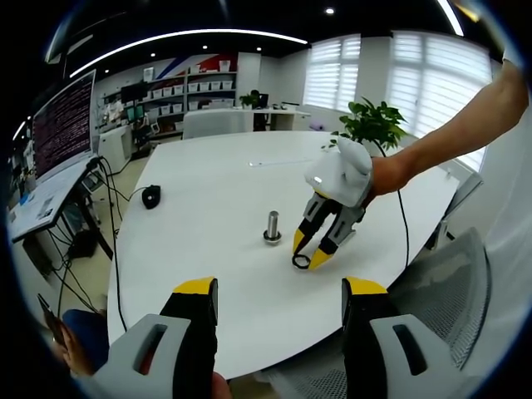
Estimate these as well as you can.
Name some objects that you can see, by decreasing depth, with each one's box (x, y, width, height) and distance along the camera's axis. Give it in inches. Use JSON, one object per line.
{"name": "white storage bin", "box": [172, 104, 11, 9], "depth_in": 134.2}
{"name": "white storage bin", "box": [219, 60, 11, 11], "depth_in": 133.4}
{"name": "white storage bin", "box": [147, 108, 12, 15], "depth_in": 124.1}
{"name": "green potted plant", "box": [239, 94, 20, 15], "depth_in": 109.0}
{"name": "green potted plant", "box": [322, 97, 84, 53], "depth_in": 32.2}
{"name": "black computer mouse", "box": [142, 185, 19, 24], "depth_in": 15.8}

